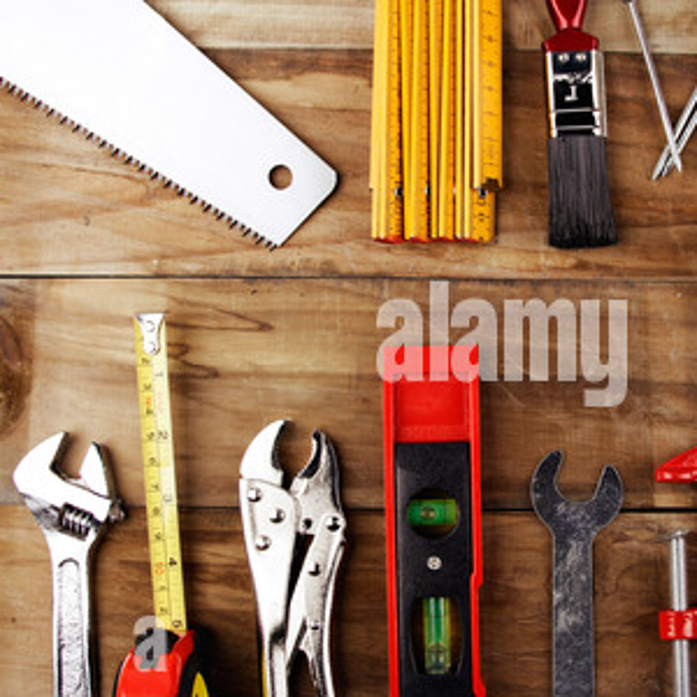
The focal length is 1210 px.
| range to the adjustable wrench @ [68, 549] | 56 centimetres. |
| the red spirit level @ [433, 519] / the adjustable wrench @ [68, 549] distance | 17 centimetres. |
